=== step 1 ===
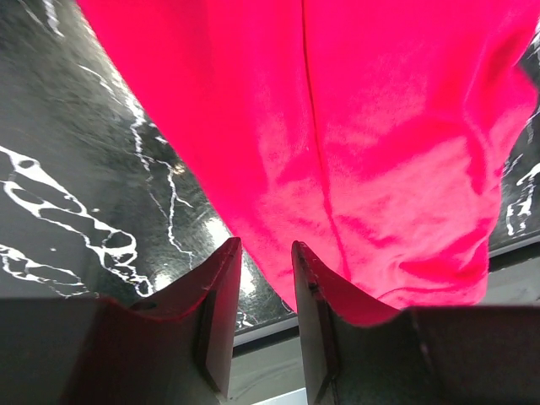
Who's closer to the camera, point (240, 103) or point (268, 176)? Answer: Point (240, 103)
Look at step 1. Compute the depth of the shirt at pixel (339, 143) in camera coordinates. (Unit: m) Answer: Around 0.167 m
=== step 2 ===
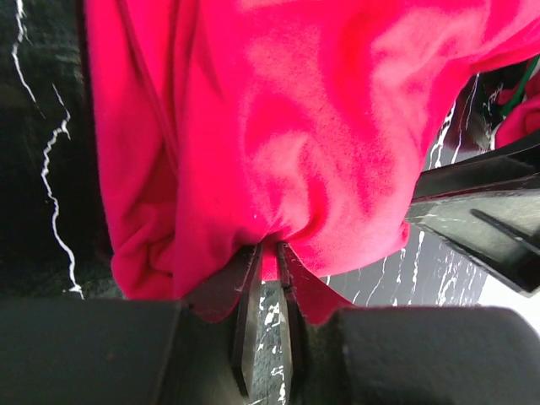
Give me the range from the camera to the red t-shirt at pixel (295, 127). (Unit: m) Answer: Around 0.121 m
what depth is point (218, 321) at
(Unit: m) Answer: Around 0.060 m
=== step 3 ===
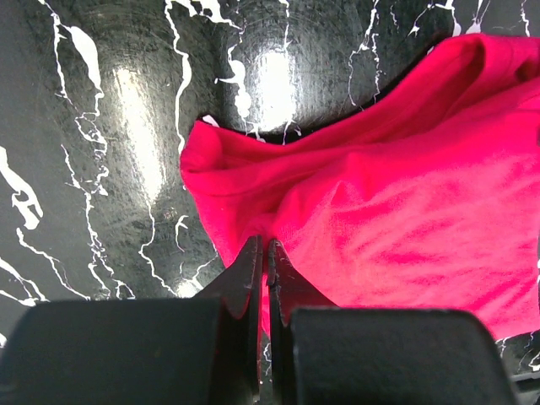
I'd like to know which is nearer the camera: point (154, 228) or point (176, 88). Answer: Point (176, 88)
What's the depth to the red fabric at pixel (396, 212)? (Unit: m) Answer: Around 0.174 m
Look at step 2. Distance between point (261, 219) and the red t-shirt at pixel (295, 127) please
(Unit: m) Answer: Around 0.036 m
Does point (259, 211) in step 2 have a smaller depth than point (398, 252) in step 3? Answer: Yep
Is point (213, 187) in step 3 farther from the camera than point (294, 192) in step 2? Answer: Yep
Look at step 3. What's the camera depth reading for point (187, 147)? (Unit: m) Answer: Around 0.172 m
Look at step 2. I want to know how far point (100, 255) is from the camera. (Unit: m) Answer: Around 0.113 m
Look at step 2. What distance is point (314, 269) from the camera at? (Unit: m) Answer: Around 0.153 m
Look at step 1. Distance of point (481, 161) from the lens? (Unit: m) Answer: Around 0.194 m
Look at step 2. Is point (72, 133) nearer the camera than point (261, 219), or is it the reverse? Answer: Point (72, 133)
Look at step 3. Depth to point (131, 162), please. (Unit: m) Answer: Around 0.179 m
